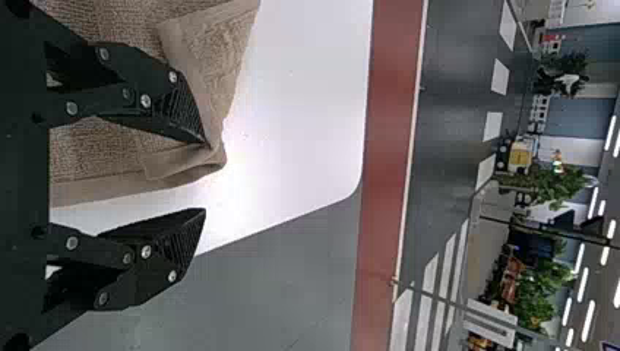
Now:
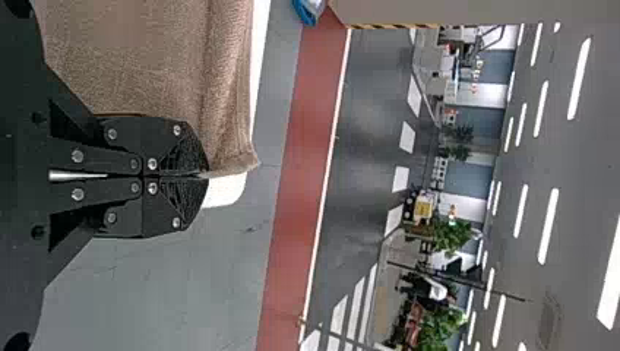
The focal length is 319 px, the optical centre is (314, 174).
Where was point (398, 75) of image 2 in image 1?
[489, 4]
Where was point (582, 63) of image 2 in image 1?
out of view
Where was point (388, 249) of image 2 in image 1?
[480, 203]
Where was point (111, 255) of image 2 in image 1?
hidden
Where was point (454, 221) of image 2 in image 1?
[560, 168]
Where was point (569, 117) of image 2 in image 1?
out of view
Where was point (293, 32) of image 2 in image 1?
out of view
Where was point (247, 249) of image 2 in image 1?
[339, 214]
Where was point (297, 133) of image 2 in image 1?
[379, 89]
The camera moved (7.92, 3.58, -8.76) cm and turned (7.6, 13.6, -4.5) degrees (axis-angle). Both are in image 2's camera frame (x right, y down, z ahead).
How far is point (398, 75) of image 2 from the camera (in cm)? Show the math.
Match in image 1: (489, 4)
Lens distortion: small
Corrected for the turn = (489, 4) rotated by (-7.6, -13.6, 4.5) degrees = (403, 77)
Shift in x = 403 − 398 = 5 px, too small to triangulate
Depth ≈ 532.0 cm
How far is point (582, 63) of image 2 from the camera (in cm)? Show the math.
Match in image 1: out of view, so can't triangulate
Depth ≈ 499.5 cm
